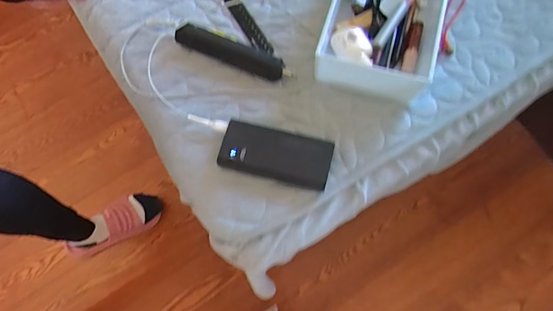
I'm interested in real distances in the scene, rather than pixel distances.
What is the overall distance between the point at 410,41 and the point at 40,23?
1048 mm

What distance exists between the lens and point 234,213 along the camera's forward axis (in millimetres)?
435

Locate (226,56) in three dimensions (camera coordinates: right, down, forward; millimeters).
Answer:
(-73, -144, 497)

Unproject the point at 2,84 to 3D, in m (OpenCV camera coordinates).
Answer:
(-0.790, -0.204, 0.992)

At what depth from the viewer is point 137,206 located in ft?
2.860

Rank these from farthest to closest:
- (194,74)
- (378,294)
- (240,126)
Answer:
(378,294), (194,74), (240,126)

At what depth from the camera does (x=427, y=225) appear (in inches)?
34.45

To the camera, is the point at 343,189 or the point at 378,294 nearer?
the point at 343,189

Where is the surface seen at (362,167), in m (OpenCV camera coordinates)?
(0.113, 0.016, 0.452)

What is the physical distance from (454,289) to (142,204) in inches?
31.56

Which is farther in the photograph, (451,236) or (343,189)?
(451,236)

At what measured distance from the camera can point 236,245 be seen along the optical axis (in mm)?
443

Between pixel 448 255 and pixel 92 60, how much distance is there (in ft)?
3.608

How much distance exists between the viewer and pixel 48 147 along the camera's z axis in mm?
957

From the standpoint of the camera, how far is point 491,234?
880 millimetres

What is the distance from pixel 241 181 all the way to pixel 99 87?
741 millimetres

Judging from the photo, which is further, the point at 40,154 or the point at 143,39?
the point at 40,154

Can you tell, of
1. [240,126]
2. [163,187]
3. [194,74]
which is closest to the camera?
[240,126]

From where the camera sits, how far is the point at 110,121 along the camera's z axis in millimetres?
957

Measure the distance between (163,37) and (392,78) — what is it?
33.3cm

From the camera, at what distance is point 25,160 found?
3.086ft

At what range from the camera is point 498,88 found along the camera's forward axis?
0.471 metres

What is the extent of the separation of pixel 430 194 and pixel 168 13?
73.6cm
